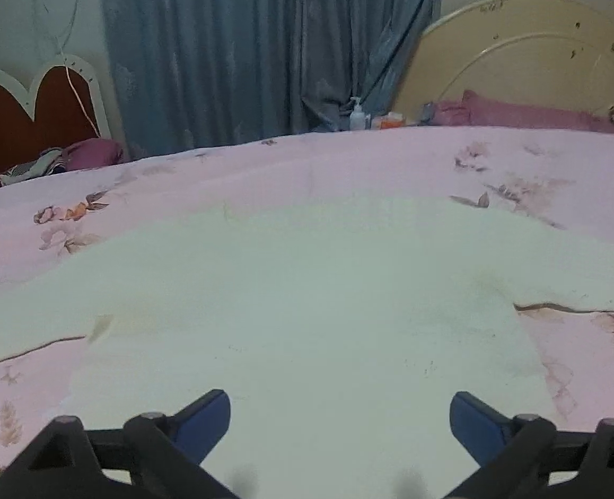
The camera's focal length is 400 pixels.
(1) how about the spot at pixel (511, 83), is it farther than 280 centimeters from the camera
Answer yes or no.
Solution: no
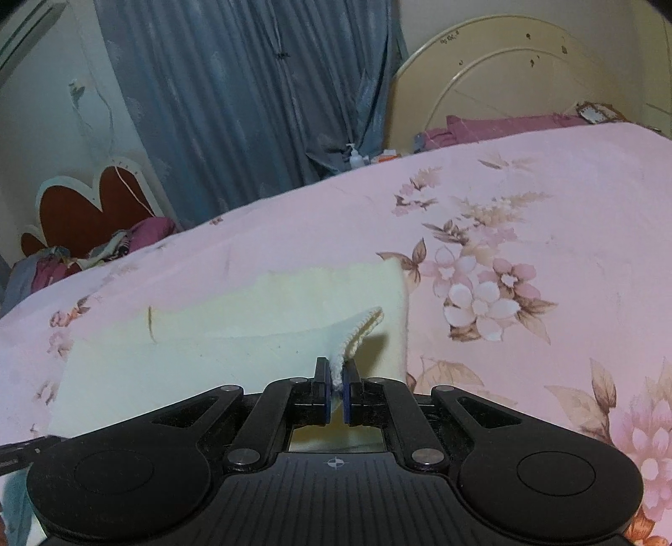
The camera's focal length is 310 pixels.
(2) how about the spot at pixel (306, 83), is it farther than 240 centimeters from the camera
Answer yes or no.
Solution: no
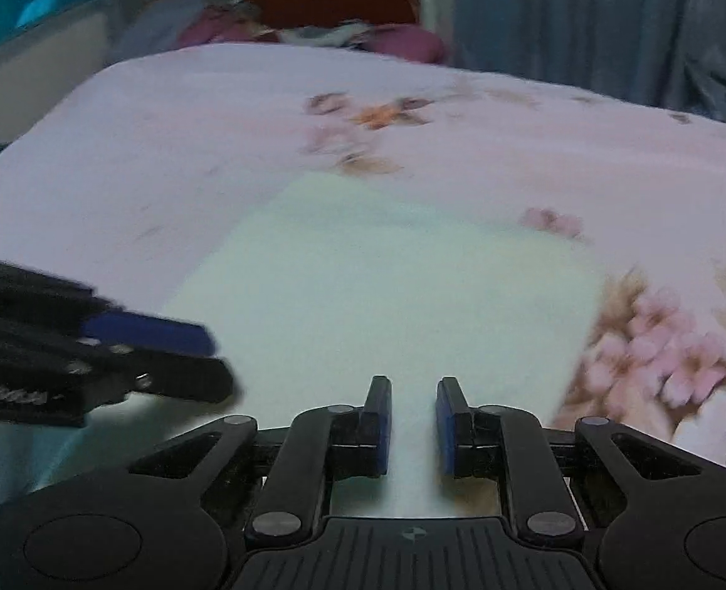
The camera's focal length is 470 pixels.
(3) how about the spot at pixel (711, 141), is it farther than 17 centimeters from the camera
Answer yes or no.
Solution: yes
